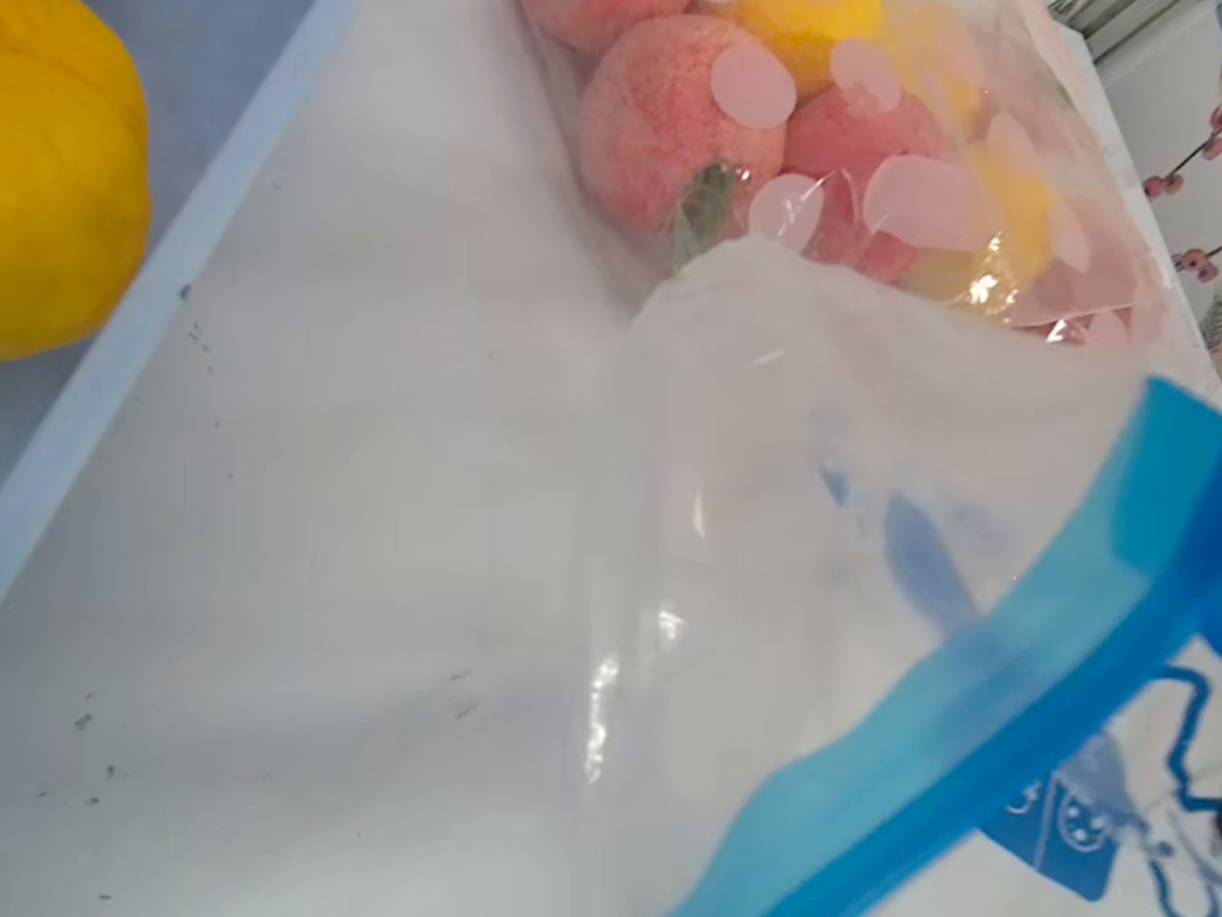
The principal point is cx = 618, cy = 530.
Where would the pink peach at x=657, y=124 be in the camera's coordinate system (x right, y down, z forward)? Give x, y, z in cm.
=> 1.3, -10.3, 26.6
